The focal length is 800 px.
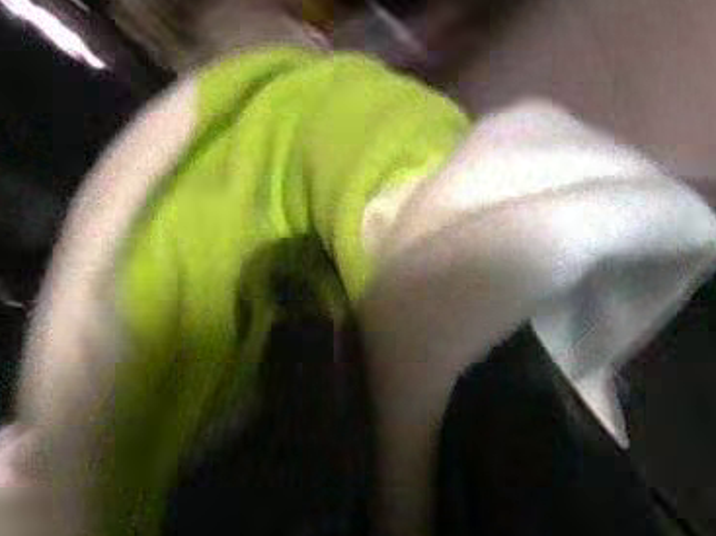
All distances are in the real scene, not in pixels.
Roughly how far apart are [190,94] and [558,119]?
5.0 centimetres

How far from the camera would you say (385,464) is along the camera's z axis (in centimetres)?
6.8

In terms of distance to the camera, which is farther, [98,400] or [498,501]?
[98,400]

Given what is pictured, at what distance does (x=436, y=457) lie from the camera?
0.067 metres

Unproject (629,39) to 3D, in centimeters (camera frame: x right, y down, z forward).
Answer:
(29.6, -25.0, 87.2)

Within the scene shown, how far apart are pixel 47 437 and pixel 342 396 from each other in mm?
48

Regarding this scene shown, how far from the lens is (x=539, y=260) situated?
0.226ft

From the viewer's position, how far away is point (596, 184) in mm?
77

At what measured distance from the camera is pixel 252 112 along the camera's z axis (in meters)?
0.106

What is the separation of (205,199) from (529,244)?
49 millimetres

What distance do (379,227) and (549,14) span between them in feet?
2.698

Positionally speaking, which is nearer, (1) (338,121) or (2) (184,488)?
(2) (184,488)

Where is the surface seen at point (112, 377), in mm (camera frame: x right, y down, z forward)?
(-29, 13, 94)

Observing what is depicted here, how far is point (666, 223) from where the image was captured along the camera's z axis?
3.14 inches

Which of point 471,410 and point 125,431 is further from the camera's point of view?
point 125,431

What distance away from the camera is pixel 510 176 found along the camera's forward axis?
0.250ft

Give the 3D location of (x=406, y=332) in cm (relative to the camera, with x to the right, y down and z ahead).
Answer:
(0.4, 0.5, 7.0)

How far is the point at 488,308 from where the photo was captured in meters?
0.068

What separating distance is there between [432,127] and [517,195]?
0.061ft

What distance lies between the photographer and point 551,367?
0.066 m
